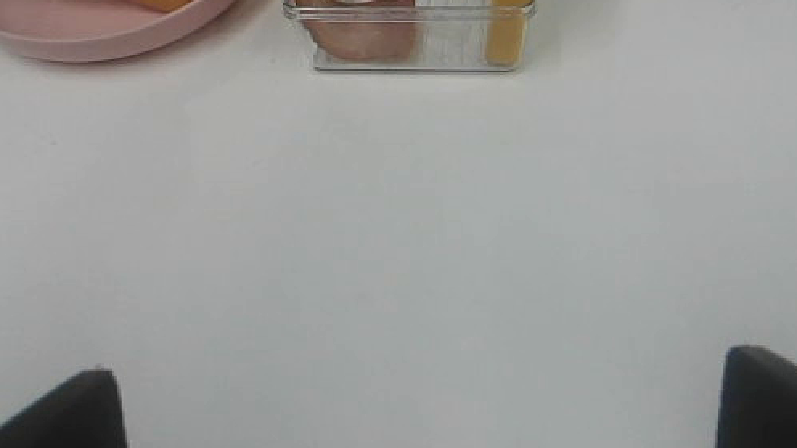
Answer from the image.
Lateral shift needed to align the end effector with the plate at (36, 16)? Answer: Left 21.4 centimeters
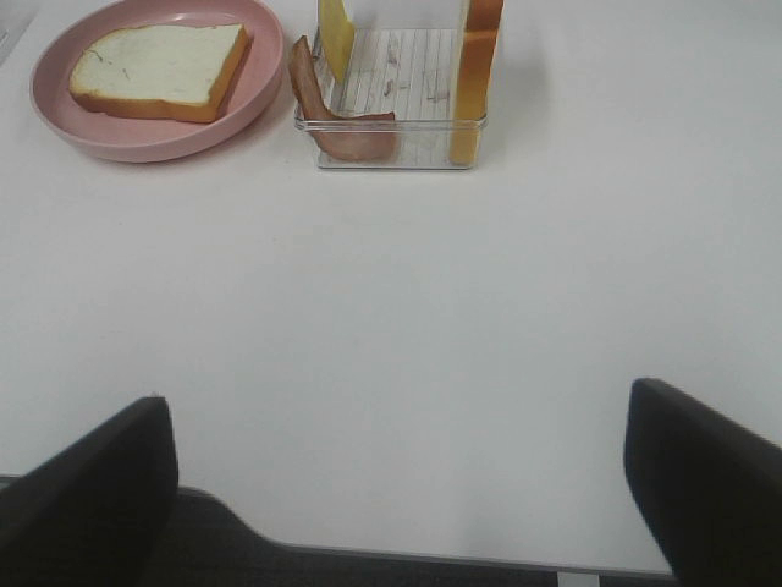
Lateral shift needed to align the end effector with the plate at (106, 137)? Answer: Left 21.2 centimeters
